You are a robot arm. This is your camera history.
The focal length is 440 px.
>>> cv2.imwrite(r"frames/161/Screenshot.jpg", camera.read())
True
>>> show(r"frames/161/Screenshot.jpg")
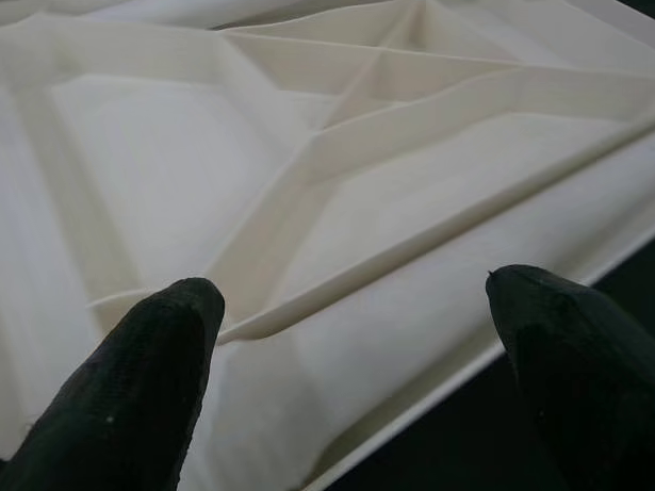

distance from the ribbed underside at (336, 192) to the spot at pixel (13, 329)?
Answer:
Close to 127 mm.
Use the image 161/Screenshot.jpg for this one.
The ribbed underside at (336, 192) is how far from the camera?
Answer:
190 mm or so.
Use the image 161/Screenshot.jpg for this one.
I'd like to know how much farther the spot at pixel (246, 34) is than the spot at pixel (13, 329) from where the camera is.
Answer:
That's about 92 mm.
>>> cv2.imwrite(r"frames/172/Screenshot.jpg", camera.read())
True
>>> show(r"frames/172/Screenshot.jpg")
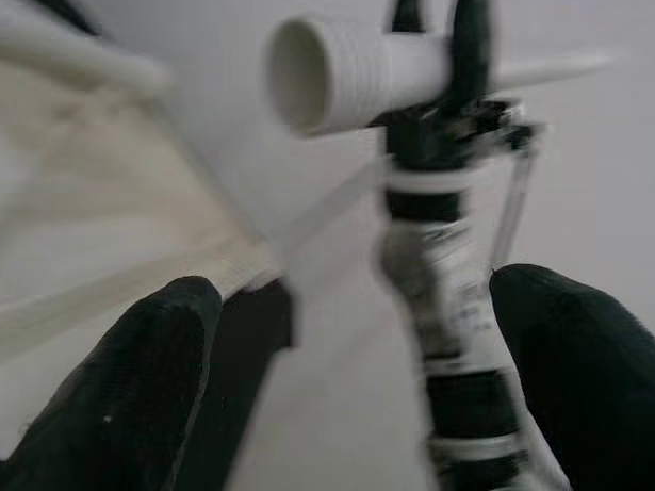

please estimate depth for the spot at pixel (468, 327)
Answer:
274 mm.
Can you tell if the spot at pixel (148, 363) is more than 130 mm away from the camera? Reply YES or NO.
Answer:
NO
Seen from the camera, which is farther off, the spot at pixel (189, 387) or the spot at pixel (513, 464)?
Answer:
That's the spot at pixel (513, 464).
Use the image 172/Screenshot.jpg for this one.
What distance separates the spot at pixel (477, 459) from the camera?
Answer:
The camera is 269 mm from the spot at pixel (477, 459).
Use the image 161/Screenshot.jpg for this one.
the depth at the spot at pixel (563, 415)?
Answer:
It's about 70 mm away.
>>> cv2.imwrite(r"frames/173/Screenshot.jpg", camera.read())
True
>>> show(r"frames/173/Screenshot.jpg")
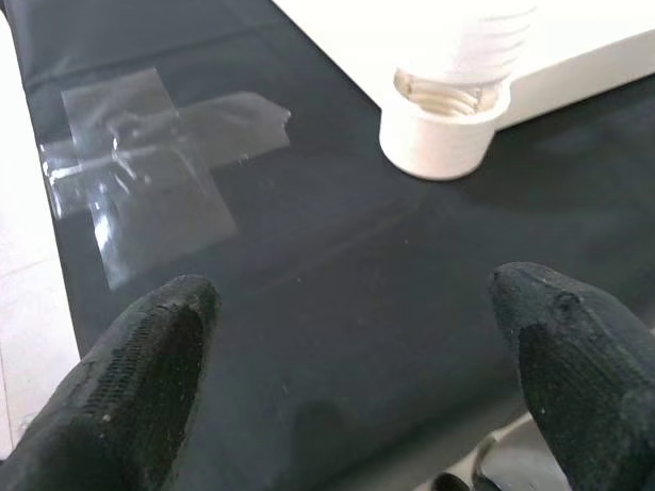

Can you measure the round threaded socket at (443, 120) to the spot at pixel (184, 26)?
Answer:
approx 254 mm
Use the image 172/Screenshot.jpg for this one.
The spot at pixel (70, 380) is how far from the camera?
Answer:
The spot at pixel (70, 380) sits about 63 mm away.
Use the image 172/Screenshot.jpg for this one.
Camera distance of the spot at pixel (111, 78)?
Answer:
Estimated at 414 mm.
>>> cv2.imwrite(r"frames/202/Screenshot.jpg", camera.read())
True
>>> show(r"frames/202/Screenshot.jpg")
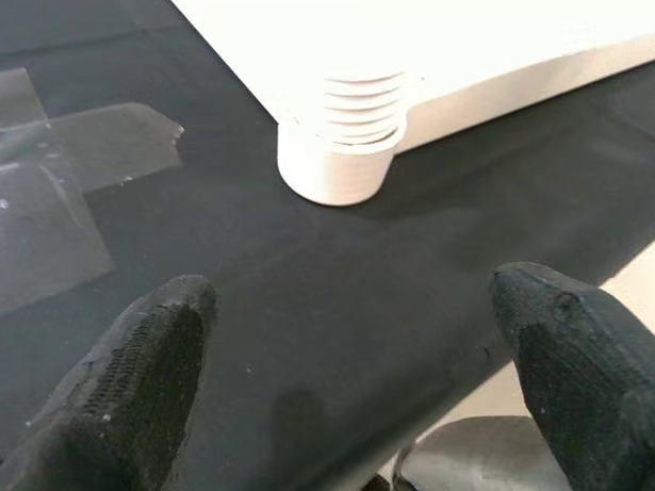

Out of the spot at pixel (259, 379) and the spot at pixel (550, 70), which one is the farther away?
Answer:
The spot at pixel (550, 70) is farther.
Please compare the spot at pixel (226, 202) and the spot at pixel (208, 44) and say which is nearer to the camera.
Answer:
The spot at pixel (226, 202) is nearer.
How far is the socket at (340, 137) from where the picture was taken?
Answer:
Looks like 194 mm.
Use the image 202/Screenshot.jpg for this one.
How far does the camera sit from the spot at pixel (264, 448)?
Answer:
About 159 mm.
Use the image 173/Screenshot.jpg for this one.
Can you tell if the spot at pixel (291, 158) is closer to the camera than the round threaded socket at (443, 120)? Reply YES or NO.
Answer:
NO
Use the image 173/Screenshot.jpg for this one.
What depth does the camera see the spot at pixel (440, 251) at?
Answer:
About 224 mm from the camera.
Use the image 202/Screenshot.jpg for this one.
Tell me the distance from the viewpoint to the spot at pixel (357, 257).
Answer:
The spot at pixel (357, 257) sits about 213 mm away.
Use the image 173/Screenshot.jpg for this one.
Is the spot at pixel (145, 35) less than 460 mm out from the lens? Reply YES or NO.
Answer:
YES
